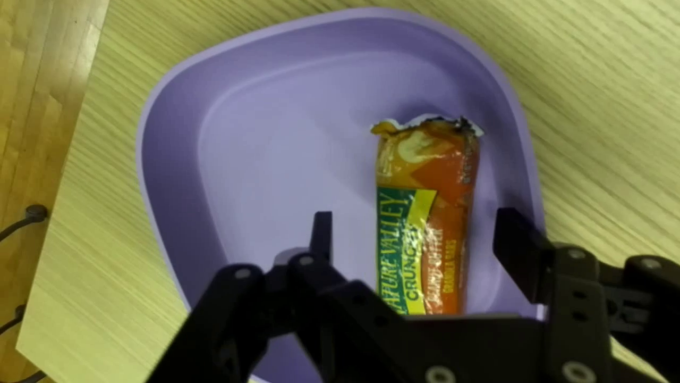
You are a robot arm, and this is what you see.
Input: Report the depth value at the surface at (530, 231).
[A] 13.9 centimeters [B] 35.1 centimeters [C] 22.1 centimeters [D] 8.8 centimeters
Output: [A] 13.9 centimeters
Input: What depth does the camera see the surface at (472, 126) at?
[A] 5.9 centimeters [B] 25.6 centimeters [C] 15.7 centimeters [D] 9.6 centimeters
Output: [C] 15.7 centimeters
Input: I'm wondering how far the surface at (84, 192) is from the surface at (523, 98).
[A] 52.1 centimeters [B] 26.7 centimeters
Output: [B] 26.7 centimeters
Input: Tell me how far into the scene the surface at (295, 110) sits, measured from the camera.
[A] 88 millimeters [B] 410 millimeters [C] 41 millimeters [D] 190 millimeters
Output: [D] 190 millimeters
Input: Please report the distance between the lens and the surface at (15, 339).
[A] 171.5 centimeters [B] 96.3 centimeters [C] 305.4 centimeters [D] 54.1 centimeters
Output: [A] 171.5 centimeters
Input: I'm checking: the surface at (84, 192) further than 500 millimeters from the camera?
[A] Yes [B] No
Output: [B] No
